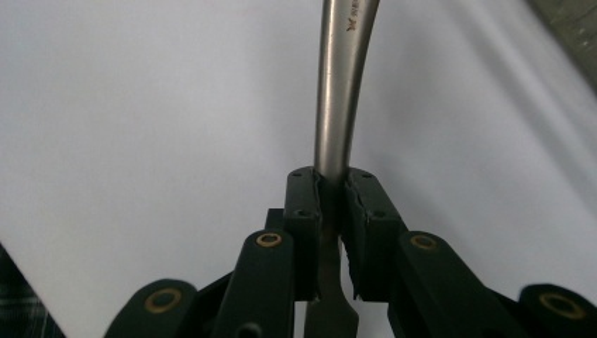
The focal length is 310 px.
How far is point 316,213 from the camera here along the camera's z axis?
76 mm

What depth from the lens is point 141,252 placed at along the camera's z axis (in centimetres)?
14.1

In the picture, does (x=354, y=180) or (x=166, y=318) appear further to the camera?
(x=354, y=180)

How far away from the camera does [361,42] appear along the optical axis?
0.256 feet

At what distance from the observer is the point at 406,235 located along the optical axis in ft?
0.239

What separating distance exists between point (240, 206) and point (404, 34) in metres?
0.107

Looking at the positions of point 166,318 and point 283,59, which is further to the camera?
point 283,59

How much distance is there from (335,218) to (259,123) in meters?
0.064

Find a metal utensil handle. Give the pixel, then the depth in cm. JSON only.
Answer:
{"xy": [338, 106], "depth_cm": 8.4}

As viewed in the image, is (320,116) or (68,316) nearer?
(320,116)

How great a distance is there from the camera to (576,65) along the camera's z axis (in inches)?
5.18

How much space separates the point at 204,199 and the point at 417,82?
10.9cm

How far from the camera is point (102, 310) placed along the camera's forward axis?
0.142 m

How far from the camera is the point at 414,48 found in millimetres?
135

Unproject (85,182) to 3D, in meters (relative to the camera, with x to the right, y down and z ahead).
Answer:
(-0.100, 0.006, 0.142)

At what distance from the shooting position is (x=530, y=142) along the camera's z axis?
0.436 ft

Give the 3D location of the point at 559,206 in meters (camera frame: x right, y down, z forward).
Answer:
(0.114, 0.016, 0.132)
